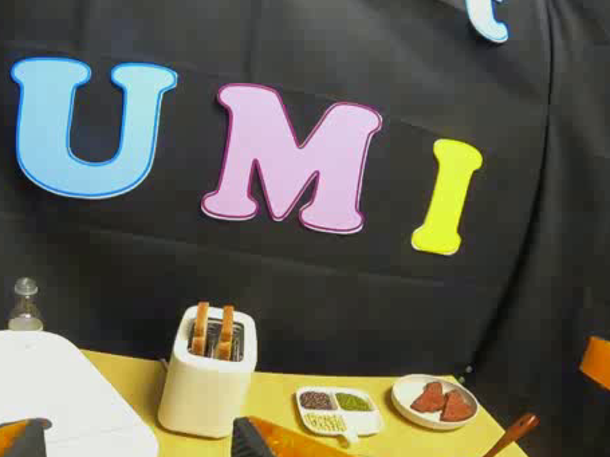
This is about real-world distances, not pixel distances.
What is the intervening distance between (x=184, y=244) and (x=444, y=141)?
2.069 ft

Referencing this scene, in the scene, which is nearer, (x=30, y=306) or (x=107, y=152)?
(x=30, y=306)

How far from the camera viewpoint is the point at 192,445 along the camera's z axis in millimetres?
564

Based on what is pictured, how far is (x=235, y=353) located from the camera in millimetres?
609

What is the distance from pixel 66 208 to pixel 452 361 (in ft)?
3.495

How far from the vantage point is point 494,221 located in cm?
102.2

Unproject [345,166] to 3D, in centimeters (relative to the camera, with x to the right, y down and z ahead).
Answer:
(8.8, -14.1, 88.5)

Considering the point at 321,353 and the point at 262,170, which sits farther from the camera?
the point at 321,353

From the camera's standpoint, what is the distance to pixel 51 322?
0.753 meters

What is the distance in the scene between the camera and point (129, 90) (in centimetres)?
73.3

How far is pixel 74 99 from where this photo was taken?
0.705 m

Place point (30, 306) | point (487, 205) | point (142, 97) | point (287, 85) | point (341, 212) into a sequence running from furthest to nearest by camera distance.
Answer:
point (487, 205) > point (341, 212) > point (287, 85) > point (142, 97) > point (30, 306)

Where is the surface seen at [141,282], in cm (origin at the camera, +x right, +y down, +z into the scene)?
(-32.2, 12.4, 80.4)

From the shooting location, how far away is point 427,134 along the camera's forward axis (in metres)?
0.915

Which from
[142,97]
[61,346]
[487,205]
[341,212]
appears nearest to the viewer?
[61,346]

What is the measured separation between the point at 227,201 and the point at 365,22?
534 millimetres

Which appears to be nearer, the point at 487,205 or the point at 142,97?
the point at 142,97

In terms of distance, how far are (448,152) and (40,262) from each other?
0.923 metres

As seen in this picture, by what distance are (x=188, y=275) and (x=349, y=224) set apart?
1.173 feet

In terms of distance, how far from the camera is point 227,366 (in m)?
0.559

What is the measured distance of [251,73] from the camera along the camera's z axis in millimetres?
792

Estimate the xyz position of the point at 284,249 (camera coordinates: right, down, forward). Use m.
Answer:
(-0.041, 0.050, 0.887)

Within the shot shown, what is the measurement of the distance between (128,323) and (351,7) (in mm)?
901
